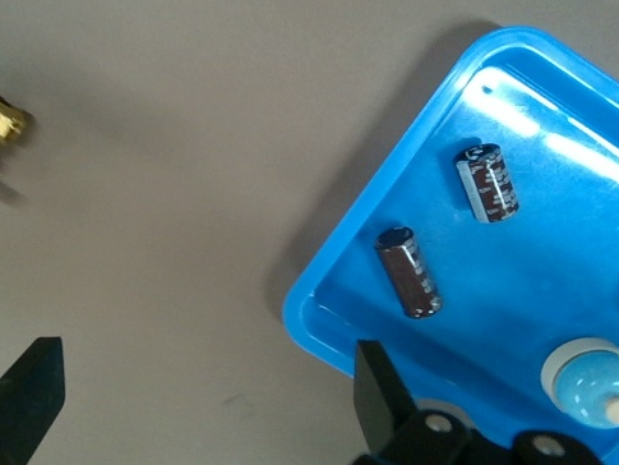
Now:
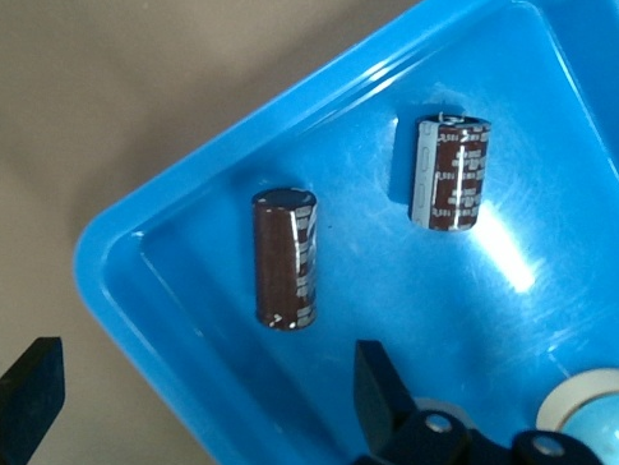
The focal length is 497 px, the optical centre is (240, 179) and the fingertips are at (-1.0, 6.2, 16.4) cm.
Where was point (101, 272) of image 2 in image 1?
[303, 324]
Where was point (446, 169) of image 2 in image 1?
[483, 186]
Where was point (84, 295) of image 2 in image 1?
[298, 341]
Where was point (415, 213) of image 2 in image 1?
[477, 215]
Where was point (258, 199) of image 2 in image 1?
[377, 244]
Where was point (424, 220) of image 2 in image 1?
[484, 218]
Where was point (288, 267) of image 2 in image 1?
[413, 279]
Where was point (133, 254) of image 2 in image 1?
[314, 306]
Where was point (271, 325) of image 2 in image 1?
[417, 316]
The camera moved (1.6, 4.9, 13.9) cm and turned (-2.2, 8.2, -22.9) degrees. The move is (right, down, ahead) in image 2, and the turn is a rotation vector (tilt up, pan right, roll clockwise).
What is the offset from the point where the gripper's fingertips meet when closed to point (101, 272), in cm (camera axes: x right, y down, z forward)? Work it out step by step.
Same point in image 1: (303, 324)
Lens distortion: small
Corrected for the turn = (303, 324) rotated by (2.2, -8.2, 22.9) degrees = (176, 303)
Disparity in x = 176 − 101 = 75 px
Pixels from centre = 176 − 240 = -64 px
Depth = (focal length × move right − pixels from centre × move ahead) ÷ disparity = (497 × 1.6 − (-64) × 13.9) ÷ 75 = (795.2 − (-889.6)) ÷ 75 = 1684.8 ÷ 75 = 22.5 cm
Right of the camera = (x − centre x) × depth ÷ focal length = (101 − 240) × 22.5 ÷ 497 = -6.3 cm
Down from the camera = (y − centre y) × depth ÷ focal length = (272 − 179) × 22.5 ÷ 497 = 4.2 cm
From the fingertips = (right, down, depth) − fingertips = (-6.3, 4.2, 22.5) − (-1.0, 6.2, 16.4) = (-5.3, -2.0, 6.1) cm
Between the fingers? no
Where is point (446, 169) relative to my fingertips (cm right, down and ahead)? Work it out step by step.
Same point in image 1: (483, 186)
Lens distortion: small
Corrected for the turn = (483, 186) rotated by (2.2, -8.2, 22.9) degrees = (385, 243)
Disparity in y = 243 − 169 = 74 px
Pixels from centre = 243 − 179 = 64 px
Depth = (focal length × move down − pixels from centre × move ahead) ÷ disparity = (497 × 4.9 − 64 × 13.9) ÷ 74 = (2435.3 − 889.6) ÷ 74 = 1545.7 ÷ 74 = 20.9 cm
Right of the camera = (x − centre x) × depth ÷ focal length = (446 − 240) × 20.9 ÷ 497 = 8.7 cm
Down from the camera = (y − centre y) × depth ÷ focal length = (169 − 179) × 20.9 ÷ 497 = -0.4 cm
From the fingertips = (right, down, depth) − fingertips = (8.7, -0.4, 20.9) − (-1.0, 6.2, 16.4) = (9.7, -6.6, 4.5) cm
Between the fingers? no
